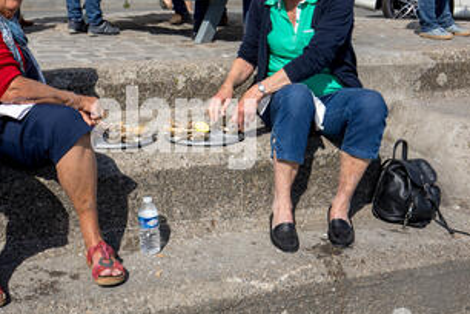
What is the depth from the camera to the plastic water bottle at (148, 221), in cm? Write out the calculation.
Edge pixels: (147, 196), (151, 255)
Real size across the line of sight ~ 27.1 cm
Size in pixels = sqrt((151 - 147)**2 + (255 - 196)**2) = 59 px
Focal length ~ 620 px
Depth = focal length * real size / size in pixels = 620 * 27.1 / 59 = 284.8 cm
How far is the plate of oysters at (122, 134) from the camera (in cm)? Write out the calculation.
Edge pixels: (92, 136), (156, 135)
Real size across the line of sight ~ 34.4 cm
Size in pixels = sqrt((156 - 92)**2 + (136 - 135)**2) = 64 px
Depth = focal length * real size / size in pixels = 620 * 34.4 / 64 = 333.2 cm
